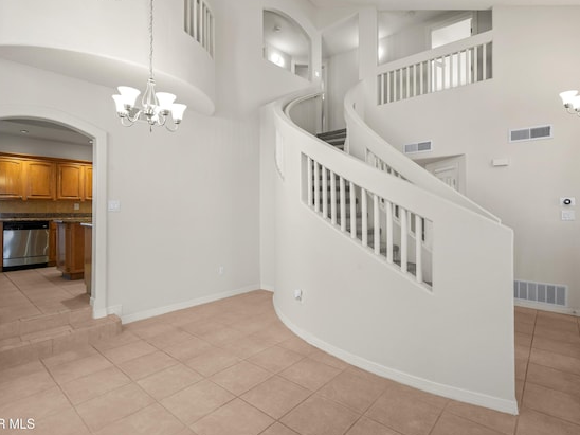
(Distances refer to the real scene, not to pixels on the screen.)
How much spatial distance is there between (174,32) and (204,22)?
93cm

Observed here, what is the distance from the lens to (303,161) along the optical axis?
316 cm

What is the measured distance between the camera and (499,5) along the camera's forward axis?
13.6 ft

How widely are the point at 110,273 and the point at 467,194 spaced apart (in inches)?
190

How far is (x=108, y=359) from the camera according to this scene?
279 centimetres

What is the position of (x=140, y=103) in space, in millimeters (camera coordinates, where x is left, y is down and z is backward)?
(1830, -1400, -3769)

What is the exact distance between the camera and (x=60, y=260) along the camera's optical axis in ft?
17.4

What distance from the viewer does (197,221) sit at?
4.35 meters

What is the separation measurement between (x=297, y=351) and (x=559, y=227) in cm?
368

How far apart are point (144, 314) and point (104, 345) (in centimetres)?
73

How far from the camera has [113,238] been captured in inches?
141

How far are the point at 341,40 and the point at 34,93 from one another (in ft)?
20.9

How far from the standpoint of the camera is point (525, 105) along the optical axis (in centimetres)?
393

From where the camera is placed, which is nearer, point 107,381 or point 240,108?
point 107,381

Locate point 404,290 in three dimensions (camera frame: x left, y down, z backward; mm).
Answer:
(-865, 549, -2240)

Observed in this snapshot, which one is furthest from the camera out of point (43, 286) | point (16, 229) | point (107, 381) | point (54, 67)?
point (16, 229)

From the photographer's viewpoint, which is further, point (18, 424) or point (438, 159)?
point (438, 159)

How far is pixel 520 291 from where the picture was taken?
4.05 m

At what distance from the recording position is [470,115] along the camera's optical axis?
4.34m

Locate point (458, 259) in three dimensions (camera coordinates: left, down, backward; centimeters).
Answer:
(-115, 29, -202)

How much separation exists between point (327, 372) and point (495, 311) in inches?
52.7

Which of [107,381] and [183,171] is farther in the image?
[183,171]

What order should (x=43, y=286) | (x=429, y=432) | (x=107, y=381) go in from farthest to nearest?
(x=43, y=286) → (x=107, y=381) → (x=429, y=432)
